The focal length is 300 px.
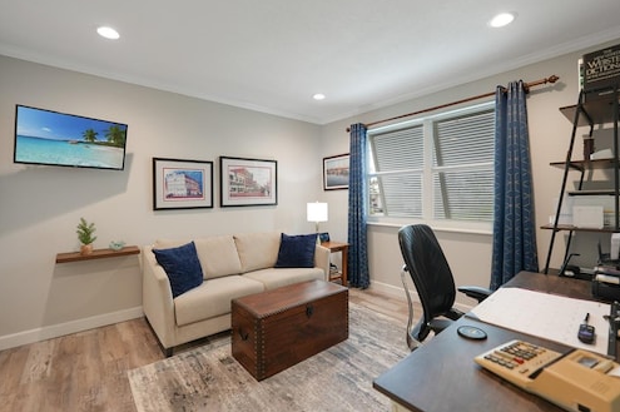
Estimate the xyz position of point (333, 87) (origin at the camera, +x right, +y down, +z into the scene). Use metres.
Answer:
(0.28, -1.38, 3.47)

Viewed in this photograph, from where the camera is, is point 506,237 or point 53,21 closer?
point 53,21

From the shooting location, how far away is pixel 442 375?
84 centimetres

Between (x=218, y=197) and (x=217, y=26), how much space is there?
6.67ft

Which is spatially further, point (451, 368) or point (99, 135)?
point (99, 135)

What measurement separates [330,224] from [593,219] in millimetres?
3194

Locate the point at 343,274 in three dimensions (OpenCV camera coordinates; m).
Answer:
(0.47, 0.94, 4.14)

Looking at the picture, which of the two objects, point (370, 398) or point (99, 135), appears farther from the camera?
point (99, 135)

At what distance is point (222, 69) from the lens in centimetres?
300

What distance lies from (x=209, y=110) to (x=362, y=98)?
193 cm

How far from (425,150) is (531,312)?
8.58 feet

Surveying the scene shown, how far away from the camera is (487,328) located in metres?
1.13

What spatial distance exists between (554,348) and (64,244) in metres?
3.61

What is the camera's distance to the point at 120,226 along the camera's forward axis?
124 inches

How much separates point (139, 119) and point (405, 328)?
3.46 m

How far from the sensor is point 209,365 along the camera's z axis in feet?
7.79

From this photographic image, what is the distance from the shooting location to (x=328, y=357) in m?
2.44

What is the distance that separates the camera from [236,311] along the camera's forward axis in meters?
2.44

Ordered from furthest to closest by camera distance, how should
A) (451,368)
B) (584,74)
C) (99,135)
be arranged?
(99,135)
(584,74)
(451,368)

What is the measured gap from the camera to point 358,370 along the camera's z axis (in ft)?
7.42

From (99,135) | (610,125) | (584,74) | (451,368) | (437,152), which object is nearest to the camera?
(451,368)

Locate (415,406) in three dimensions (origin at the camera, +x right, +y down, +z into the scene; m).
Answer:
(0.25, 0.48, 0.73)

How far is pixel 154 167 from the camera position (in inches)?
131
